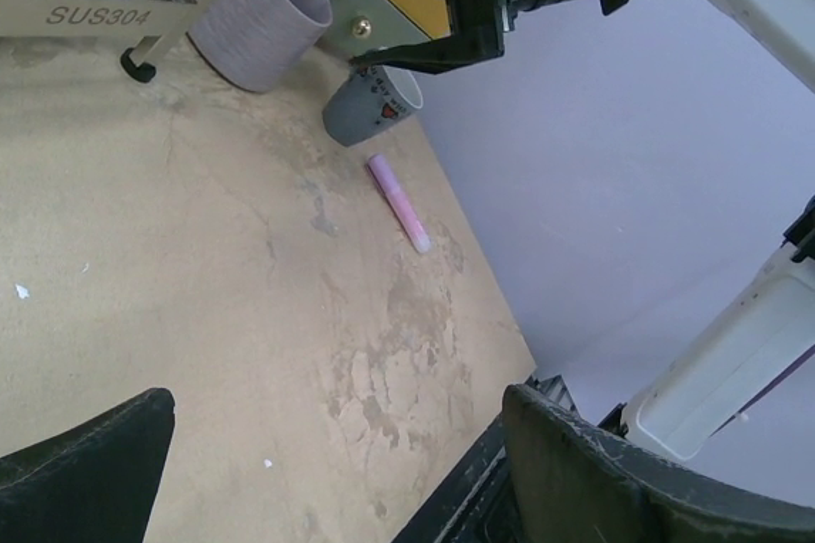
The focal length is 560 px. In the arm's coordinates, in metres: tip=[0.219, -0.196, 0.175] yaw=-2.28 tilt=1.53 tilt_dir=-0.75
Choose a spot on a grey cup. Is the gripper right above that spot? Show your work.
Grey cup: pixel (377, 97)
Spot straight below the gripper: (55, 524)
Gap right in the image ≈ 0.128 m
Gap up in the image ≈ 0.406 m
Image right, in the arm's axes = (cos(yaw), sin(yaw)) = (cos(-2.28), sin(-2.28)) = (-0.651, -0.759)
Image up, in the arm's axes = (-sin(yaw), cos(yaw)) = (0.759, -0.651)
Move = gap right · image right + gap up · image up = 0.128 · (-0.651, -0.759) + 0.406 · (0.759, -0.651) = (0.225, -0.361) m
New position = tip + move = (0.219, -0.196) + (0.225, -0.361) = (0.444, -0.557) m
Length of the move = √(0.225² + (-0.361)²) = 0.425 m
Lined up (within 0.02 m)? 0.425 ≥ 0.02, so no
